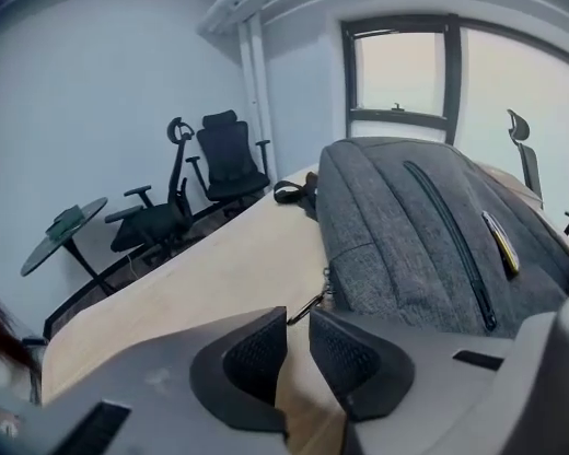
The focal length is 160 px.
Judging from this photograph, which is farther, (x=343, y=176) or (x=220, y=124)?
(x=220, y=124)

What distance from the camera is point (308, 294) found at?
0.499ft

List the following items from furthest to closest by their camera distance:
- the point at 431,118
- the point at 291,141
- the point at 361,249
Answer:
the point at 291,141
the point at 431,118
the point at 361,249

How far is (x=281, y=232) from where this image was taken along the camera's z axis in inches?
9.30

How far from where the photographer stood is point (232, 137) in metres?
1.463

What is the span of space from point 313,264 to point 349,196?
0.277 ft

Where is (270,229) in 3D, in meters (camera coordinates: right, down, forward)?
(-0.020, 0.002, 0.246)

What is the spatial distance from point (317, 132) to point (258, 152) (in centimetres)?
69.2

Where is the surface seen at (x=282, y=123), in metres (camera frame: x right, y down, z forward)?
(-0.029, -1.080, 1.540)

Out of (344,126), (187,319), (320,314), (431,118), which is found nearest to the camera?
(320,314)

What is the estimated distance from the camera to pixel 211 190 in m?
1.308

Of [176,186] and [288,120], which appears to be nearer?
[176,186]

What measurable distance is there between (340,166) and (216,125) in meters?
1.701

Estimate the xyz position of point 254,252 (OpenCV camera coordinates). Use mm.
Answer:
(-39, 32, 212)

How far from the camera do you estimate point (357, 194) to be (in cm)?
14.1

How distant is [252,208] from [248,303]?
192 mm

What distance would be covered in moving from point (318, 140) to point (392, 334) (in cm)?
160.9

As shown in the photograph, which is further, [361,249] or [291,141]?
[291,141]

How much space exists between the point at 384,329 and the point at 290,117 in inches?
70.50

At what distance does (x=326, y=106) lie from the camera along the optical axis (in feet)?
3.818

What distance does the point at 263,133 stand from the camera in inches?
60.67

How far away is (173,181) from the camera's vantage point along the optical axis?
2.993 ft

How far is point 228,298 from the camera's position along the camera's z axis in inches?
6.37
